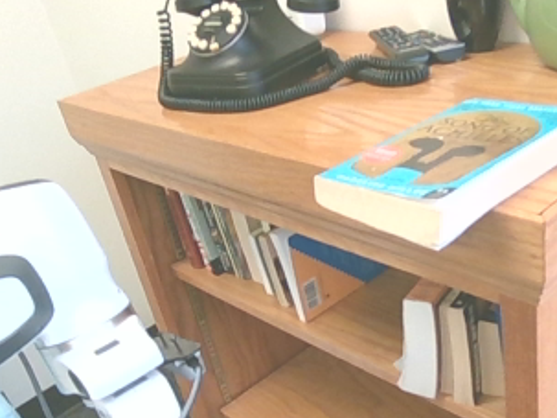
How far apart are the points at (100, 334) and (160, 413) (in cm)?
8.8
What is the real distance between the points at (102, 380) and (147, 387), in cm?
3.7
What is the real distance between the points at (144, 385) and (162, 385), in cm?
1.5
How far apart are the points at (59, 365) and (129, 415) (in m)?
0.08
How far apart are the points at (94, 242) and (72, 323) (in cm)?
7.2
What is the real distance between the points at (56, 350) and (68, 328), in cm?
2.4
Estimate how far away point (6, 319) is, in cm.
54.6
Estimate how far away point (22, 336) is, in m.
0.56
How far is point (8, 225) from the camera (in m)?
0.57
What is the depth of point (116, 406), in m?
0.57
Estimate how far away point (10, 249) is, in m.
0.57
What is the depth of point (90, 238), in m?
0.61
